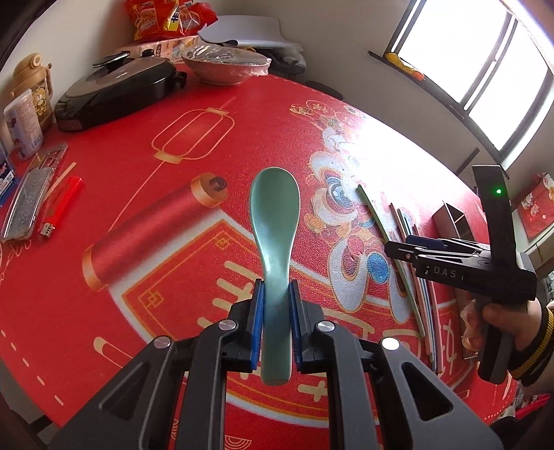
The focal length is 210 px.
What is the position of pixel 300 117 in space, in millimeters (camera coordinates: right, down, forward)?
(48, -216, 366)

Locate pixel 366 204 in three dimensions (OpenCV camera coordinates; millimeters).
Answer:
(125, -36, 275)

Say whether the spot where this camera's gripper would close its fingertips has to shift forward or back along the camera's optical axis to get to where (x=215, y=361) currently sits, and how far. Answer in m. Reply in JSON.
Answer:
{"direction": "back", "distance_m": 0.073}

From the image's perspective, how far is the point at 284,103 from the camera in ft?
1.28

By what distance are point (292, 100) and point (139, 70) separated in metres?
0.33

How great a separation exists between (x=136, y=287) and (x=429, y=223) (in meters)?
0.42

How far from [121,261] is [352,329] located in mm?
217

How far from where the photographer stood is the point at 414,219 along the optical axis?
29.7 centimetres

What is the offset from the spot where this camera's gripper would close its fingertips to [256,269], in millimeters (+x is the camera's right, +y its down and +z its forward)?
(-17, 0, 53)

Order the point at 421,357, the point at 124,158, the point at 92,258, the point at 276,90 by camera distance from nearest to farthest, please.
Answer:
the point at 92,258 < the point at 421,357 < the point at 124,158 < the point at 276,90

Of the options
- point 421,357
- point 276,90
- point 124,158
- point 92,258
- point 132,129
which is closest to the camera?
point 92,258

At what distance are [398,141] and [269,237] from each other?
1.793 feet

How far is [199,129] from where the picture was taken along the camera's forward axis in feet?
0.89

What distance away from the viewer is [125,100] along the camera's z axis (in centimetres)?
23.0

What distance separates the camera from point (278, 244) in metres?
0.13

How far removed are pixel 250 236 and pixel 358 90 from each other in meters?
1.25

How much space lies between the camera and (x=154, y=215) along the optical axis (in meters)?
0.18

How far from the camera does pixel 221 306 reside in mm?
157

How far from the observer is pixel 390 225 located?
26.8cm

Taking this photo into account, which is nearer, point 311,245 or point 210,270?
point 210,270

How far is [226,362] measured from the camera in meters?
0.06

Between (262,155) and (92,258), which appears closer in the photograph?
(92,258)

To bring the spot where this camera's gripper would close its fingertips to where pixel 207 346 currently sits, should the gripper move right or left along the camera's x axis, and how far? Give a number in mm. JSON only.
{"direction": "left", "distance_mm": 23}

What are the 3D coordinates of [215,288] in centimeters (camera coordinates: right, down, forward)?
(-4.8, 4.8, 16.4)

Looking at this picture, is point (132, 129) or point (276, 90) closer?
point (132, 129)

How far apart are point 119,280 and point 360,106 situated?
1.39m

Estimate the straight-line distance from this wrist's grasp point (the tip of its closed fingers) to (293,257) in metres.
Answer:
0.07
